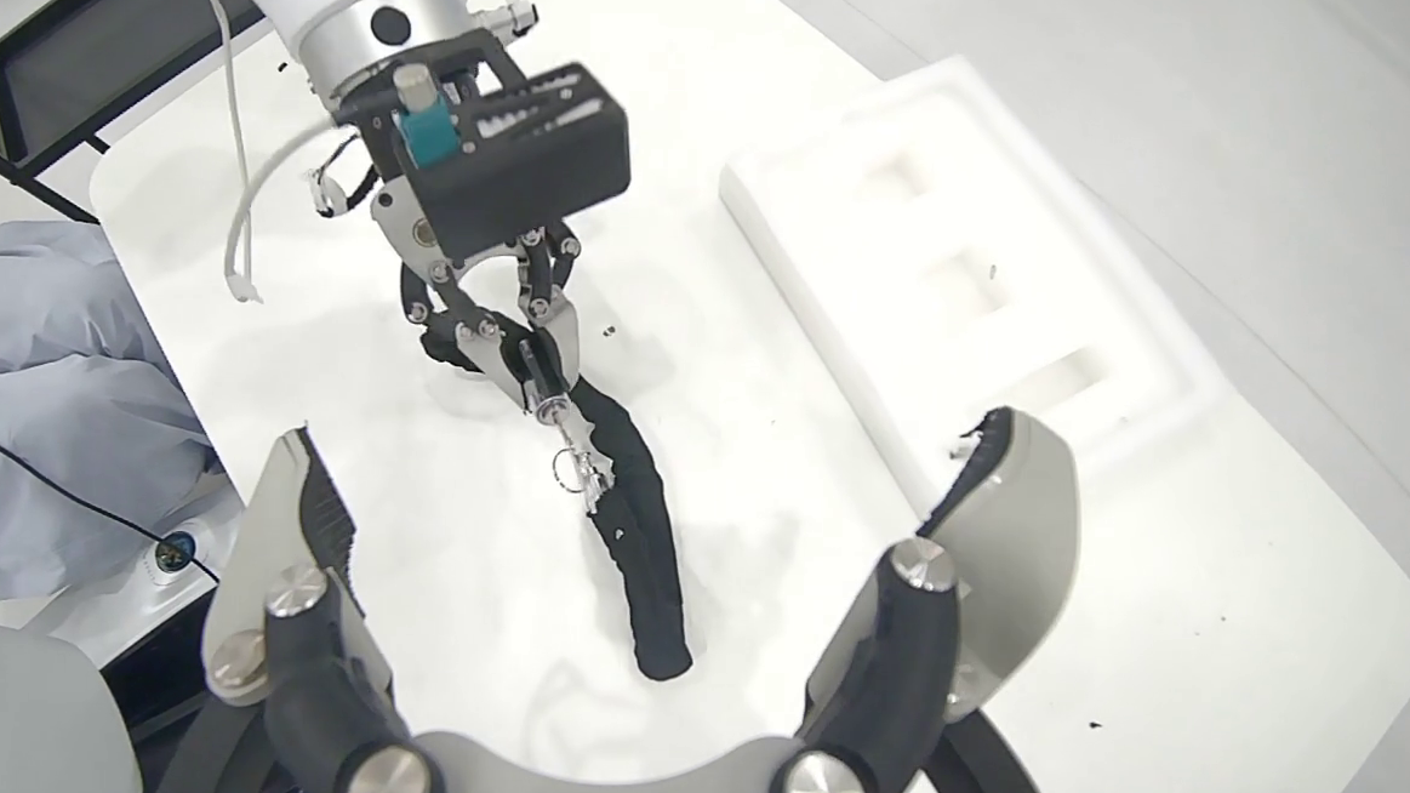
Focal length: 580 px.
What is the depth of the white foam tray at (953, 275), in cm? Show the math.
Real span: about 30.3 cm
Edges: (856, 101), (1088, 475)
Apparent span = sqrt((1088 - 856)^2 + (475 - 101)^2) = 440 px
Distance = focal length * real span / apparent span = 580 * 30.3 / 440 = 39.9 cm
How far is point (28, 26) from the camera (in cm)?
80.3
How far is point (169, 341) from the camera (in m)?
0.46
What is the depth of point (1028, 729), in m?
0.34
